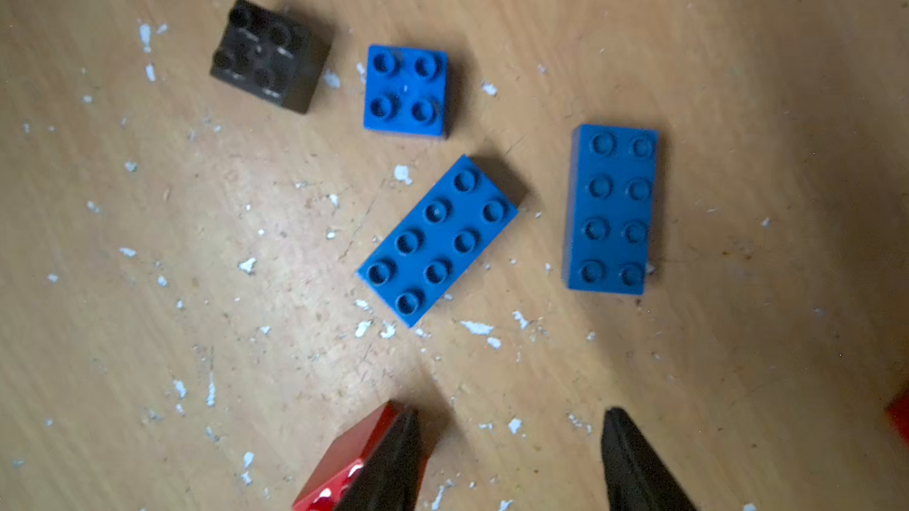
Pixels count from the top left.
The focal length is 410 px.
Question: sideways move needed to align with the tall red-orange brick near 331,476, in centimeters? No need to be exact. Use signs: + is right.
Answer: -6

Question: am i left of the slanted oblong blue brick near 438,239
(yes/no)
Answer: No

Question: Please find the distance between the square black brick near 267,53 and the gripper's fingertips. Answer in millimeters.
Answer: 154

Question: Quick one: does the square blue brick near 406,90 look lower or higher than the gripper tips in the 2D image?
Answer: Higher

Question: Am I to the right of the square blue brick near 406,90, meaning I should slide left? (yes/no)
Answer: Yes

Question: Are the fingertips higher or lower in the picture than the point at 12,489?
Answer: Higher

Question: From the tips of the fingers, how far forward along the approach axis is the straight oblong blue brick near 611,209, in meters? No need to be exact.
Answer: 0.08

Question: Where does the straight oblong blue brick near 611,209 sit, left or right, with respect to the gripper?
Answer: right

